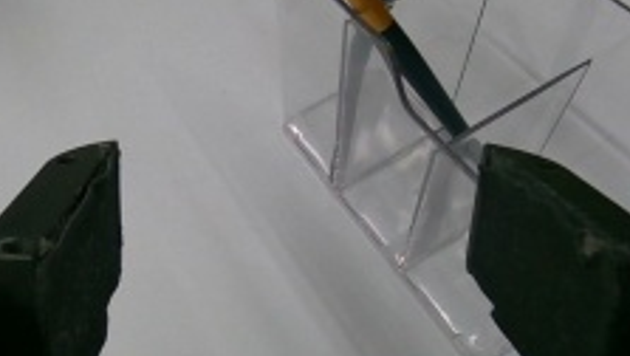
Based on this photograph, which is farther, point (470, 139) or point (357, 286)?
point (357, 286)

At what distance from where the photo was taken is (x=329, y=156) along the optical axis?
0.248 m

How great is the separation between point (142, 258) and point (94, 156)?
157 millimetres

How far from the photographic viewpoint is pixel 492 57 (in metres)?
0.225

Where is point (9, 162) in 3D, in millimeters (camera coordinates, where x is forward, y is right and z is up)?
(263, -138, 7)

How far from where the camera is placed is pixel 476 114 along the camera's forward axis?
252 mm

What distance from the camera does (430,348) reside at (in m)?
0.224

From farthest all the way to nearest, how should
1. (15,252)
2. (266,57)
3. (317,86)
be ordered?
(266,57)
(317,86)
(15,252)

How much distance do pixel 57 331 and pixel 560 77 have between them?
159mm

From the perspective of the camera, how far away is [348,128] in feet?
0.683

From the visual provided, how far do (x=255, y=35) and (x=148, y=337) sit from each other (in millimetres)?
157

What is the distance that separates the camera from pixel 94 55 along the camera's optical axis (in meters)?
0.298

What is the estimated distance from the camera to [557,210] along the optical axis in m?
0.083

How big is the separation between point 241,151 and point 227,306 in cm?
7.1

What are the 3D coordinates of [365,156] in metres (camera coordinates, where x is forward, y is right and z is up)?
(0.212, 0.016, 0.007)

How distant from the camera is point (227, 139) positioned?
0.888ft

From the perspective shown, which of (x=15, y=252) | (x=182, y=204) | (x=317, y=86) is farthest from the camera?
(x=182, y=204)

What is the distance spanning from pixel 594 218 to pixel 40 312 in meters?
0.067

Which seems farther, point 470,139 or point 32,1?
point 32,1

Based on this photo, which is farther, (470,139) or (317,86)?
(317,86)

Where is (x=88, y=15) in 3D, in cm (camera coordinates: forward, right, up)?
(31.4, -12.2, 8.8)

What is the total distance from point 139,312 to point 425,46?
0.141 meters

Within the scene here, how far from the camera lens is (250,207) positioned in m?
0.252
